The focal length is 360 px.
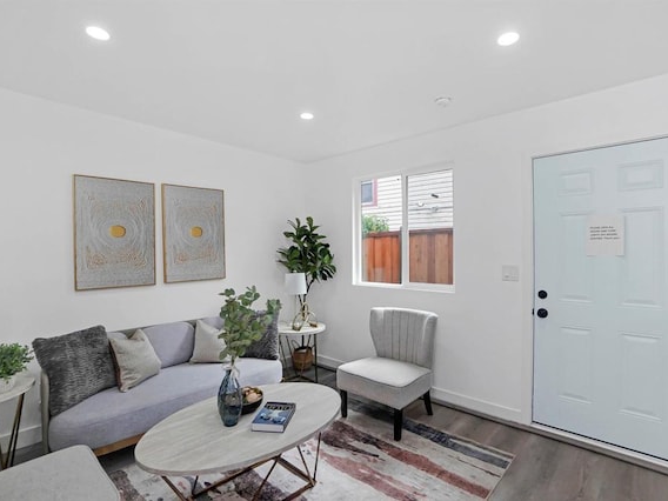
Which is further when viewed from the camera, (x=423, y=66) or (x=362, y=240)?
(x=362, y=240)

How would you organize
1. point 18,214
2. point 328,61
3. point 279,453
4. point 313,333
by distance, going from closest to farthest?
point 279,453 < point 328,61 < point 18,214 < point 313,333

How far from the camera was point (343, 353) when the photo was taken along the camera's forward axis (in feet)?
13.6

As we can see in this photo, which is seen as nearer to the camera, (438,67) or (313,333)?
(438,67)

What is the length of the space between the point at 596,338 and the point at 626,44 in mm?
1849

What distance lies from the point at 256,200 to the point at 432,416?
2786mm

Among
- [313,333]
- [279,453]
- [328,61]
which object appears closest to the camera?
[279,453]

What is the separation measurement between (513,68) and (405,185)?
5.27ft

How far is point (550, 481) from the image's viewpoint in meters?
2.18

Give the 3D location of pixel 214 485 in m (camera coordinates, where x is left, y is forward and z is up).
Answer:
(0.69, 2.10, -1.36)

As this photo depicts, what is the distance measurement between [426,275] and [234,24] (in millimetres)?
2648

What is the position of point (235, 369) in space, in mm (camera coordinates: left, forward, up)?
(544, 2004, -662)

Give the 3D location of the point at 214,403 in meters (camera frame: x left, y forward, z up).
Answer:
(0.73, 2.21, -0.94)

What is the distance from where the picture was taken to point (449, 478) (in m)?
2.22

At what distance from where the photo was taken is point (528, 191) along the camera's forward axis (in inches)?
111

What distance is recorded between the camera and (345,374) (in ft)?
9.77

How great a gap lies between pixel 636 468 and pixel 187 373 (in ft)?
10.3

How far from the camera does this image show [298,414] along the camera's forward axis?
6.74 feet

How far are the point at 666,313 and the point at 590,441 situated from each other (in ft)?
3.36

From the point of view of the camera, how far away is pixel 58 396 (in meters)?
2.24

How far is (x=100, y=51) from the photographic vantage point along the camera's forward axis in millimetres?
1998

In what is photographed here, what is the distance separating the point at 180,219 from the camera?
11.2ft

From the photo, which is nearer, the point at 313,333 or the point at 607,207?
the point at 607,207
